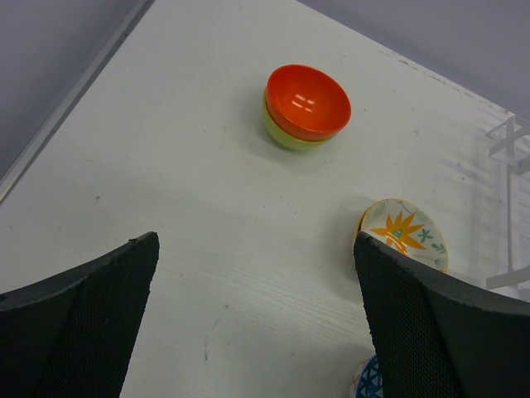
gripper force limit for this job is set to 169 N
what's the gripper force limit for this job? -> 169 N
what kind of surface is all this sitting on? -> it's all on a plain, pale grey or white tabletop.
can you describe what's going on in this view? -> the camera looks down at a pale tabletop, with two dark gripper fingers poking in from the bottom corners. there's a small stack of colorful bowls toward the top and some patterned round dishware to the right, with another blue and white patterned piece at the bottom edge. a white rack-like object sits along the right side.
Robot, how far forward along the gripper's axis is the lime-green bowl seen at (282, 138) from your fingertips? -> 25.4 centimeters
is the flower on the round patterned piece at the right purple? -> no, it's orange.
